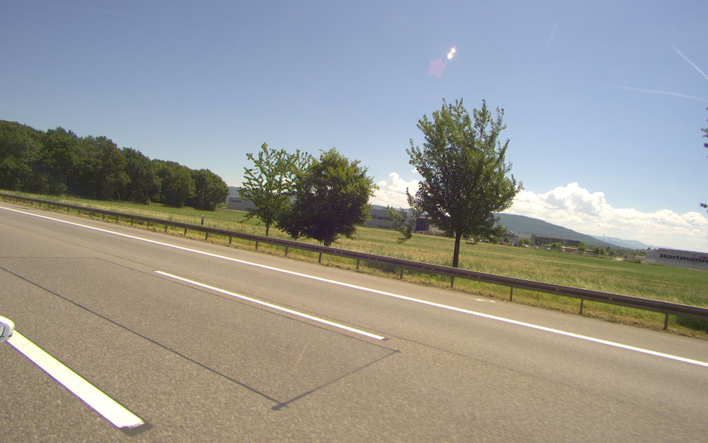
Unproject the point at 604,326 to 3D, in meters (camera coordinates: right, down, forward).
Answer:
(6.21, 2.28, 9.07)

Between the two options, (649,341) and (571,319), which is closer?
(649,341)

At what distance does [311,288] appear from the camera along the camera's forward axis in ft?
29.1

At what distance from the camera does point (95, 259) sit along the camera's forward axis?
915cm

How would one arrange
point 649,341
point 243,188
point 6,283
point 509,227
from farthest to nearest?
point 243,188, point 509,227, point 649,341, point 6,283

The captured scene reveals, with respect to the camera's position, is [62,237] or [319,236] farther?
[319,236]

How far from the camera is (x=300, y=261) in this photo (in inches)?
597

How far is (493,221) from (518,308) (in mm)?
8795

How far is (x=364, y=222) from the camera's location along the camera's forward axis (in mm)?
22693

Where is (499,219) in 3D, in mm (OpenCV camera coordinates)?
(7139, -566, 18078)

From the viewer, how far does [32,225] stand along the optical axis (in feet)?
51.6

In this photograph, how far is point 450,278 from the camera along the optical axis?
49.7 ft

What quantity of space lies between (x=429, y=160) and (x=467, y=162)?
7.73 feet

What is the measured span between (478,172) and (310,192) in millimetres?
11763

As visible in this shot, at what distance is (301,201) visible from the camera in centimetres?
2197

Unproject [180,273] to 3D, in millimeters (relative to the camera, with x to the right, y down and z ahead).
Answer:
(-4218, 968, 8755)

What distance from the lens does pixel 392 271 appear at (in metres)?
16.1

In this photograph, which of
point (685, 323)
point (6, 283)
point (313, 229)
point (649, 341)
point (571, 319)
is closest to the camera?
point (6, 283)

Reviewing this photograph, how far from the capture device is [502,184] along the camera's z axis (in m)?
17.3

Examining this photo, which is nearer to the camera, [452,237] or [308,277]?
[308,277]

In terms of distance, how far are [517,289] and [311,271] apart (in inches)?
308

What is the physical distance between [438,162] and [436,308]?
1116 centimetres

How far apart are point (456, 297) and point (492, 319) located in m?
2.73
